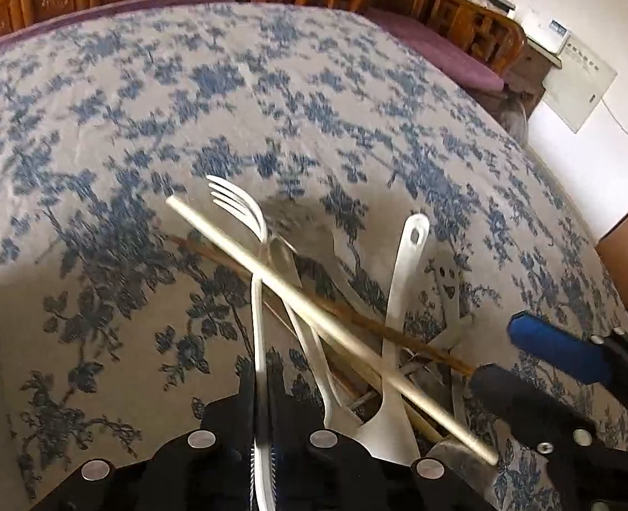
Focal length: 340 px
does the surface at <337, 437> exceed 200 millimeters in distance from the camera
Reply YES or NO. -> NO
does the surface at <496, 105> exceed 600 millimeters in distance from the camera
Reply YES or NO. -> YES
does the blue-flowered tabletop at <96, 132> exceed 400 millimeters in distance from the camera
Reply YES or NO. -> NO
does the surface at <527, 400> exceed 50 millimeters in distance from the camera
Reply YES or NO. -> YES
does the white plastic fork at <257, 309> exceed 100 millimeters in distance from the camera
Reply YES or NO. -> YES
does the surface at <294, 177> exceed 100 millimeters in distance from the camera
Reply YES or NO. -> YES
